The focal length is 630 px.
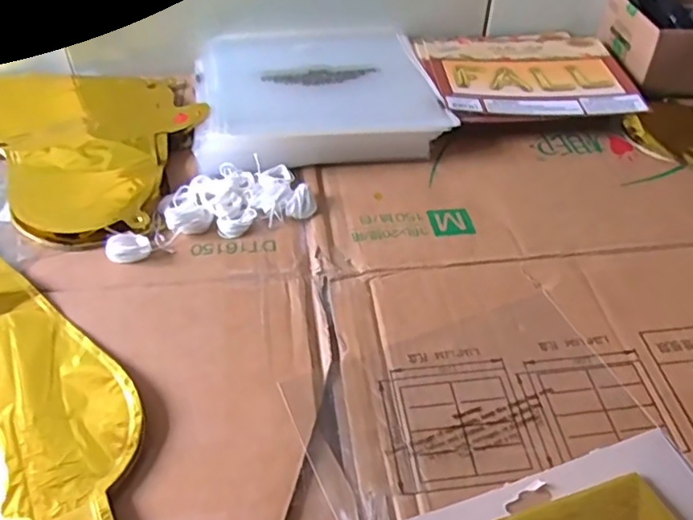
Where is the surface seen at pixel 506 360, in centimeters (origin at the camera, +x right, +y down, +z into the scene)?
(10.4, 6.5, 40.5)

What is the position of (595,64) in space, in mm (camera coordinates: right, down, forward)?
(261, -205, 658)

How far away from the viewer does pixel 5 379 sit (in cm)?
38.5

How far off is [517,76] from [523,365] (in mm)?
355

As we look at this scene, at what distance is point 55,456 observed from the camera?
13.73 inches

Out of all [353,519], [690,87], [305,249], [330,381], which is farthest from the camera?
[690,87]

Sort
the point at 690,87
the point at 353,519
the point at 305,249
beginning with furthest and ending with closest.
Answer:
1. the point at 690,87
2. the point at 305,249
3. the point at 353,519

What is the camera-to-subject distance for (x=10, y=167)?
0.544 m

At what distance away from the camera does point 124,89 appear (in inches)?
25.86

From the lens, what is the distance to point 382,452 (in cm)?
36.1

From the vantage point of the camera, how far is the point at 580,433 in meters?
0.372

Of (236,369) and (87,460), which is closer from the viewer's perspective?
(87,460)

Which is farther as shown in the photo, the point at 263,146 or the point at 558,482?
the point at 263,146

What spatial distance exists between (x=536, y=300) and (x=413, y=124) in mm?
205

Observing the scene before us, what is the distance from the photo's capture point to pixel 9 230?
19.25 inches

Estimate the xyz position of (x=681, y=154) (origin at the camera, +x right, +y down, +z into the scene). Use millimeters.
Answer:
(308, -97, 577)

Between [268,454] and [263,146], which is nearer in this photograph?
[268,454]

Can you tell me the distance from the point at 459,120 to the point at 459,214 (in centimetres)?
10.1

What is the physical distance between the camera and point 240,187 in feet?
1.695

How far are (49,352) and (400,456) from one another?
23.1 cm

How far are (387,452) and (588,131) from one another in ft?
1.312

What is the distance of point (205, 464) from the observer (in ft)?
1.149

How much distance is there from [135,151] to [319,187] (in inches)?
6.65
